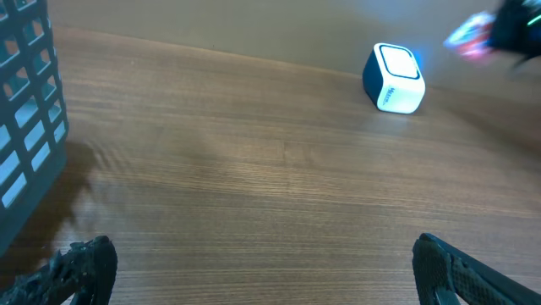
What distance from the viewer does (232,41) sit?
57.1 cm

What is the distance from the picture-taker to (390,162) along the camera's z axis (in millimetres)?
404

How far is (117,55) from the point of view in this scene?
481 millimetres

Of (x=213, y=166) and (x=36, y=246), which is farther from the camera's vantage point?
(x=213, y=166)

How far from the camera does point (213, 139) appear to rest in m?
0.366

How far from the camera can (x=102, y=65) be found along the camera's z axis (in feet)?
1.472

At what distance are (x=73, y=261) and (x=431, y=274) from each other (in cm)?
10.0

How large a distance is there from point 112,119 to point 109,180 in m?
0.109

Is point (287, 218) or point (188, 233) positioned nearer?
point (188, 233)

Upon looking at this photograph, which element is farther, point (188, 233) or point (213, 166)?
point (213, 166)

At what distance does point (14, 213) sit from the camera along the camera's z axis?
21.4 cm

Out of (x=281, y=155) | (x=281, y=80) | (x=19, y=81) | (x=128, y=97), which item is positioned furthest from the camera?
(x=281, y=80)

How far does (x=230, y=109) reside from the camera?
1.395 ft

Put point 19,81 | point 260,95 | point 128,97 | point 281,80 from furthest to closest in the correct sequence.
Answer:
point 281,80 > point 260,95 > point 128,97 > point 19,81

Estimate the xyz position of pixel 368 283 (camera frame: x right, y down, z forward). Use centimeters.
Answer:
(9.1, 12.2, 25.5)

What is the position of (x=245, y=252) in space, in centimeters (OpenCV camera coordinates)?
(-2.4, 9.2, 25.5)

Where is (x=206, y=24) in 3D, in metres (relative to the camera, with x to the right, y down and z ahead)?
(-0.130, -0.257, 0.544)

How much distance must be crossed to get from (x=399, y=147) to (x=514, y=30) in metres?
0.207

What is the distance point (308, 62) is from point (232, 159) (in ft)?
1.197

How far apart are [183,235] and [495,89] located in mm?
816

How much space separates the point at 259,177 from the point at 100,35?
17.82 inches

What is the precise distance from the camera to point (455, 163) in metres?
0.436

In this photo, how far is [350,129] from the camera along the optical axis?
45.1 cm
